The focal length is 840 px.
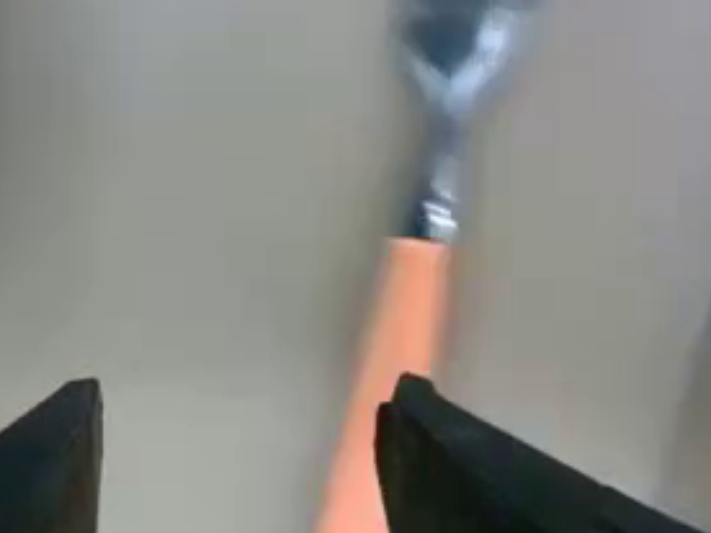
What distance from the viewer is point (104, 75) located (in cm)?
17.7

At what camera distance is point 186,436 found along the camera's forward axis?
0.184 m

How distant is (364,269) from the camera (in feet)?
0.586

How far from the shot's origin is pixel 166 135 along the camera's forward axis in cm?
17.8

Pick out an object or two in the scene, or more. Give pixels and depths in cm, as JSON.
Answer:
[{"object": "fork", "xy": [395, 351], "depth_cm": 17.4}]

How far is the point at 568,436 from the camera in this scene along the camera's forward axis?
0.591ft

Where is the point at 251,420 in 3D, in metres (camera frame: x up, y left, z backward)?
(-0.034, 0.023, -0.183)

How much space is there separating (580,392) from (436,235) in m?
0.043

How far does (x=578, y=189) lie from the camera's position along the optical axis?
0.175 meters

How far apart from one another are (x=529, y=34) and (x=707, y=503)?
0.098 metres

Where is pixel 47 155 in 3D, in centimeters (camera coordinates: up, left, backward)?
(2.5, 6.9, -18.0)

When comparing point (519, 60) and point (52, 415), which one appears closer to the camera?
point (52, 415)

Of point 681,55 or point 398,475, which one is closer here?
point 398,475

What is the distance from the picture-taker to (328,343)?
18.0 cm

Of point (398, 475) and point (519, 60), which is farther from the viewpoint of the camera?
point (519, 60)

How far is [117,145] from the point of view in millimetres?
179

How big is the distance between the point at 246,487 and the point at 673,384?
3.51 inches

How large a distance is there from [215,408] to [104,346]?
1.14 inches
